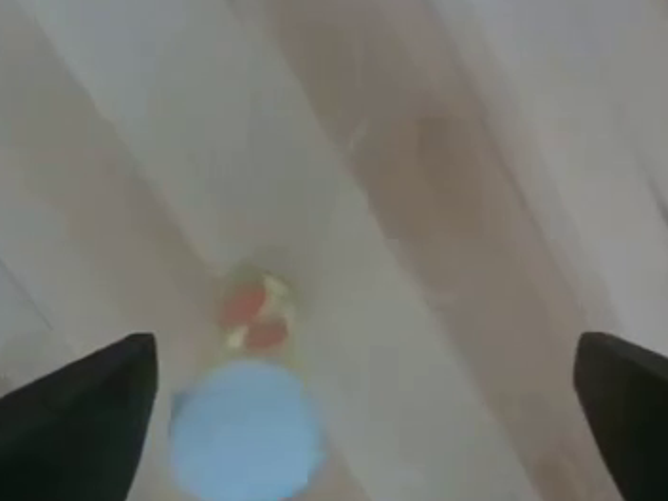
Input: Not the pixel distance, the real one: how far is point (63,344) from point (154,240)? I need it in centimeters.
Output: 3.8 cm
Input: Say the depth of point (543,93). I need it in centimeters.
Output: 15.0 cm
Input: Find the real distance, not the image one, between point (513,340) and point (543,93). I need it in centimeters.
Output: 6.5 cm
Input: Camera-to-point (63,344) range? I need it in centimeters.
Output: 15.9 cm
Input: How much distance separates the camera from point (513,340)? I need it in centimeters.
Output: 17.0 cm
